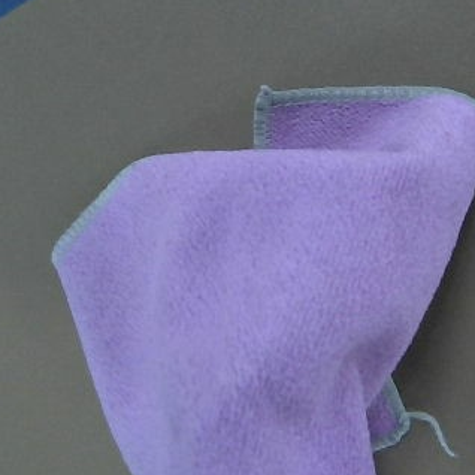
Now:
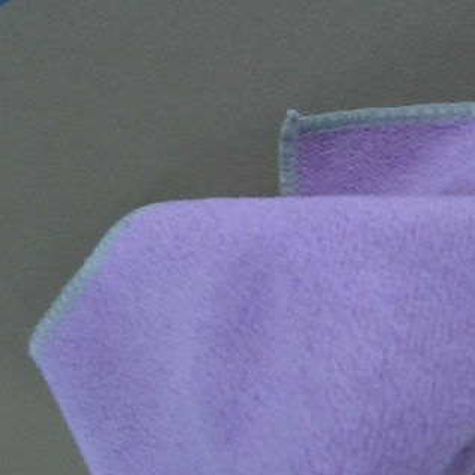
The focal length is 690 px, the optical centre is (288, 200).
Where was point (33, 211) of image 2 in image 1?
[60, 158]
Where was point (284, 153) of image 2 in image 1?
[257, 120]
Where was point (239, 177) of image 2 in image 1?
[226, 137]
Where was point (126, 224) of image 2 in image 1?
[131, 168]
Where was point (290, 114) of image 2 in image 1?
[263, 88]
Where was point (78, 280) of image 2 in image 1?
[91, 209]
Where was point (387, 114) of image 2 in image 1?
[346, 92]
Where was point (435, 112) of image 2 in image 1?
[383, 92]
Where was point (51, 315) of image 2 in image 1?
[69, 236]
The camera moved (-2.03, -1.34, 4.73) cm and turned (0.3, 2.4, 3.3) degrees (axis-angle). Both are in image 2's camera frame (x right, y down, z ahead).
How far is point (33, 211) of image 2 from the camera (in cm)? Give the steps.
Match in image 1: (60, 158)
Lens distortion: small
Without the rotation = (60, 158) rotated by (-0.3, -2.4, -3.3) degrees = (26, 175)
Shift in y = 175 - 211 = -36 px
Pixels from centre = 175 - 200 = -25 px
Depth = (focal length * move down - pixels from centre * move ahead) / shift = (690 * (-1.34) - (-25) * 4.73) / (-36) = (-924.6 - (-118.25)) / (-36) = -806.35 / (-36) = 22.4 cm
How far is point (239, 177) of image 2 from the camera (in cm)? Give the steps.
Match in image 1: (226, 137)
Lens distortion: small
Without the rotation = (226, 137) rotated by (-0.3, -2.4, -3.3) degrees = (193, 145)
Shift in x = 193 - 239 = -46 px
Pixels from centre = 193 - 288 = -95 px
Depth = (focal length * move right - pixels from centre * move ahead) / shift = (690 * (-2.03) - (-95) * 4.73) / (-46) = (-1400.7 - (-449.35)) / (-46) = -951.35 / (-46) = 20.7 cm
